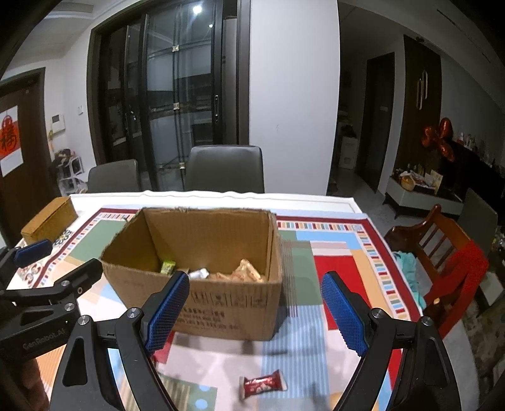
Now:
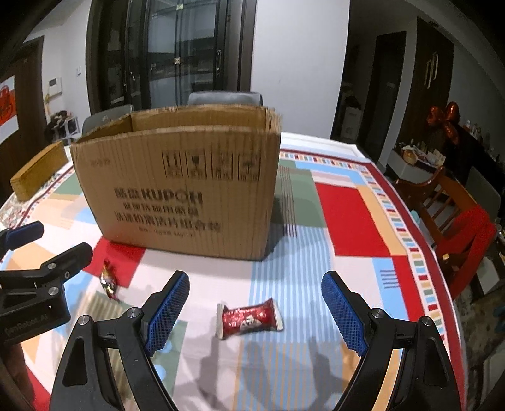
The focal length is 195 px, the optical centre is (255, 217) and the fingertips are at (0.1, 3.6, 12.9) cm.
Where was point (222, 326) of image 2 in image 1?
[243, 391]
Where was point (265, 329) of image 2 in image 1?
[274, 390]
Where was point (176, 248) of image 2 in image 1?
[203, 334]
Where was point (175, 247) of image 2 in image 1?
[202, 333]
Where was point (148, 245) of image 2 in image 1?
[177, 329]
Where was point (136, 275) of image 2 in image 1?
[171, 353]
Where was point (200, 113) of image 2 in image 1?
[210, 215]
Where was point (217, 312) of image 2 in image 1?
[240, 382]
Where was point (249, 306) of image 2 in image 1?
[262, 376]
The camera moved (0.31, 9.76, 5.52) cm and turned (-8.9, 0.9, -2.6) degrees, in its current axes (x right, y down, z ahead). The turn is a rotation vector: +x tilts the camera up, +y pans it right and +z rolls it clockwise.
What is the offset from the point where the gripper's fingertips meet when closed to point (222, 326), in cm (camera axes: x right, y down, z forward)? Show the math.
Same point in image 1: (243, 391)
Lens distortion: too large to triangulate
Estimated depth ≈ 16.2 cm
Right of the camera ≈ -3.2 cm
Down from the camera ≈ 10.2 cm
Offset = (right, down, depth) − fingertips = (-3.2, 10.2, 16.2) − (0.1, 3.6, 12.9) = (-3.3, 6.6, 3.3) cm
Would closing now pinch that exact spot? no
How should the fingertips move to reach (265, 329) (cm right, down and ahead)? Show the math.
Same point in image 1: (274, 390)
Lens distortion: too large to triangulate
Estimated depth ≈ 17.2 cm
Right of the camera ≈ 1.0 cm
Down from the camera ≈ 11.1 cm
Offset = (right, down, depth) − fingertips = (1.0, 11.1, 17.2) − (0.1, 3.6, 12.9) = (0.9, 7.5, 4.3) cm
Would closing now pinch that exact spot? no
